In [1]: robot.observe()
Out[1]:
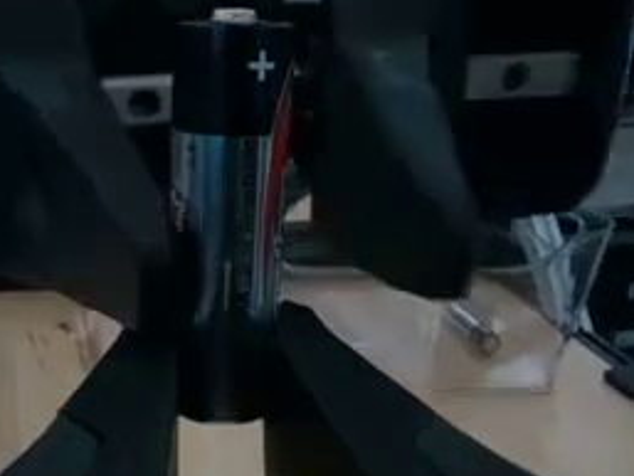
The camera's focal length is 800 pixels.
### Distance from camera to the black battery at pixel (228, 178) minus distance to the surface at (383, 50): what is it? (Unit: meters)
about -0.043 metres

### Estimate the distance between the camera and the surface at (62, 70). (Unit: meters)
about 0.124 metres

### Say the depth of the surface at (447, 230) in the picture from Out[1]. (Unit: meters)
about 0.103 metres

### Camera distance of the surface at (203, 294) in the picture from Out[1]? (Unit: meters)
about 0.096 metres

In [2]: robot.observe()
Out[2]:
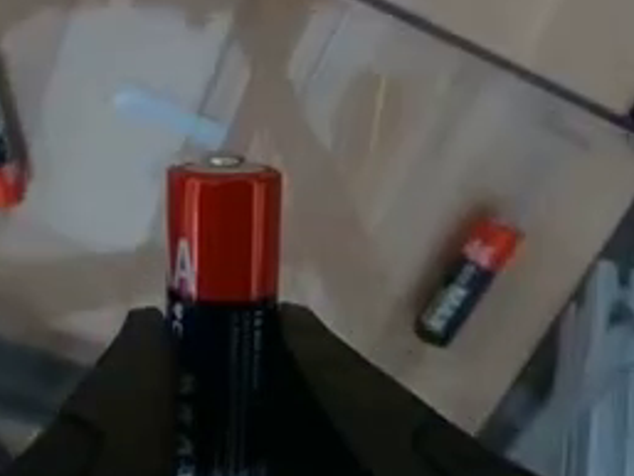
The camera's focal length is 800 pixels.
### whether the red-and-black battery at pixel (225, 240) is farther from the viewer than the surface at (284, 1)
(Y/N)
N

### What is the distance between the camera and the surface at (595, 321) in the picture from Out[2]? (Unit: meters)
about 0.295 metres

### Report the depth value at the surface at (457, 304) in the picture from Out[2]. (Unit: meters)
about 0.286 metres

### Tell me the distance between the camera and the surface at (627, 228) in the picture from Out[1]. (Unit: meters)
about 0.771 metres

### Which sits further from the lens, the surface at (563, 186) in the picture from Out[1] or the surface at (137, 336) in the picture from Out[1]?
the surface at (563, 186) in the picture from Out[1]

